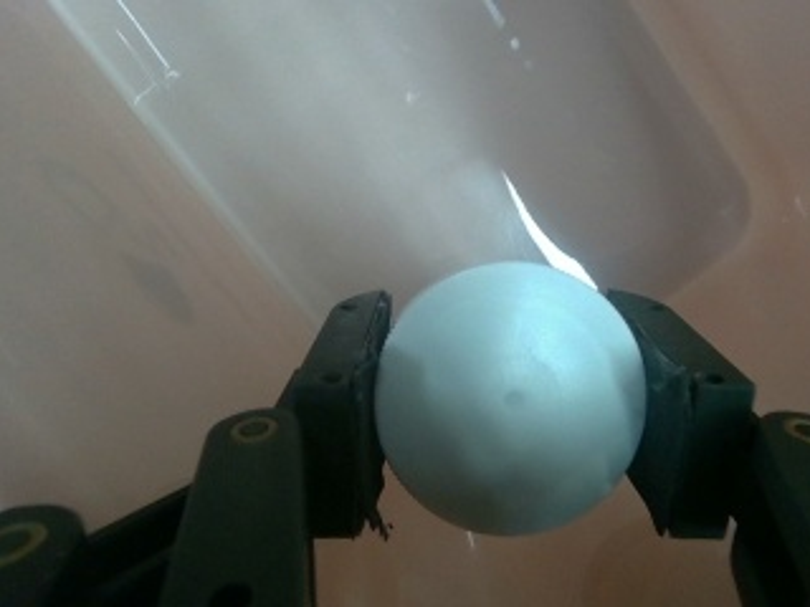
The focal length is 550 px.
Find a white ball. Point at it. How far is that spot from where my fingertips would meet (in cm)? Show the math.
Where the fingertips would meet: pixel (493, 335), depth ~ 11.2 cm
White ball: pixel (512, 375), depth ~ 8.0 cm
Forward = object depth - fingertip depth = 8.0 - 11.2 = -3.2 cm
Right of the fingertips ~ 0.0 cm
Down from the fingertips ~ 0.4 cm
Straight-line distance = sqrt(forward**2 + right**2 + down**2) = sqrt((-3.2)**2 + 0.0**2 + 0.4**2) = 3.2 cm
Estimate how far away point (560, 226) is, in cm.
18.4
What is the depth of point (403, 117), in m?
0.176
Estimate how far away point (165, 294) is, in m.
0.179
